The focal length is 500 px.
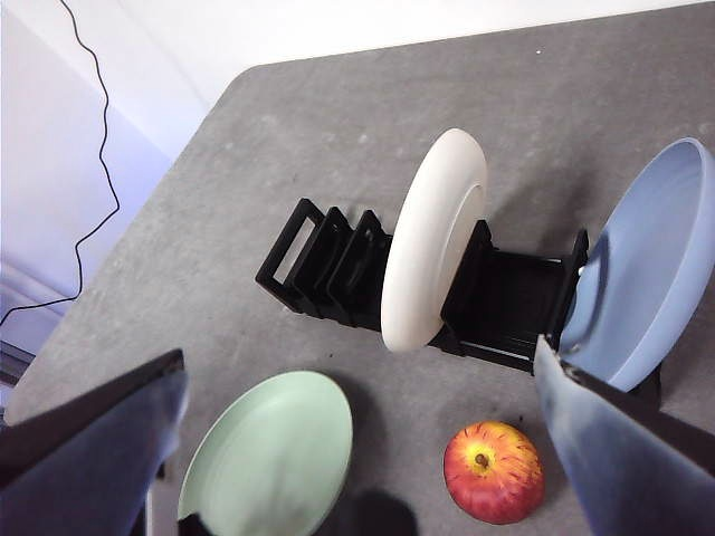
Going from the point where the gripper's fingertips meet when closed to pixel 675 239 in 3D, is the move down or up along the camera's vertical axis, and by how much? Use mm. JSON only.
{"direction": "up", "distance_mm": 44}

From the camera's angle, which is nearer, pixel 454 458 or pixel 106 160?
pixel 454 458

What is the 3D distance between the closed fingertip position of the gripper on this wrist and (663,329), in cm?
21.5

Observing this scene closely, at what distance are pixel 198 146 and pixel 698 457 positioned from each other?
1.002 metres

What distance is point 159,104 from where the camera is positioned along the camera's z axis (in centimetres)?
135.5

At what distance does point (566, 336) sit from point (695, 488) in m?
0.379

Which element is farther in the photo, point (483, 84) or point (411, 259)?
point (483, 84)

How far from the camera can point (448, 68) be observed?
2.434 ft

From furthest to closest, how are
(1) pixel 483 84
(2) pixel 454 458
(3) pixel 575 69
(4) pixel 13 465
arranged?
1. (1) pixel 483 84
2. (3) pixel 575 69
3. (2) pixel 454 458
4. (4) pixel 13 465

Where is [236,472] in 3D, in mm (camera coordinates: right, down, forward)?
(-135, 214, 524)

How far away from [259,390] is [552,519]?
0.319 meters

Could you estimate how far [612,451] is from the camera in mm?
100

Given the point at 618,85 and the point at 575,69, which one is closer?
the point at 618,85

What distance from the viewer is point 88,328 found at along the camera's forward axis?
0.809 m

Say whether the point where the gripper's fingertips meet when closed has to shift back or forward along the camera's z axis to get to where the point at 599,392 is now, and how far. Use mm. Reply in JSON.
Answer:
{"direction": "back", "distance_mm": 27}

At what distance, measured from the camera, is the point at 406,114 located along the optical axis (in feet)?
2.397

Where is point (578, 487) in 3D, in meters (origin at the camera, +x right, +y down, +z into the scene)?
(0.047, 0.049, 0.112)

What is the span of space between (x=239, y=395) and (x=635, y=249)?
1.451 feet

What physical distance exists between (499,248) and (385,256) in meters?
0.131

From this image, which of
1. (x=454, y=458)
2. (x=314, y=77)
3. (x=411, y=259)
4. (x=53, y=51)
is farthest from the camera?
(x=53, y=51)

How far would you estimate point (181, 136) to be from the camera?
1439mm

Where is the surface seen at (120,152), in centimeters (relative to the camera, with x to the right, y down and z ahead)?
(-69.3, -32.1, 142.4)

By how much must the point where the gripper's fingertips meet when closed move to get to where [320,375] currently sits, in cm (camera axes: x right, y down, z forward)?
(-4.9, 9.1, 40.3)

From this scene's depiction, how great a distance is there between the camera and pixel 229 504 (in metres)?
0.502

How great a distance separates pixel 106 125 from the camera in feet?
4.577

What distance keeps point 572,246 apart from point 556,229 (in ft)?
0.087

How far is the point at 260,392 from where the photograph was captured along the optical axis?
56.1 cm
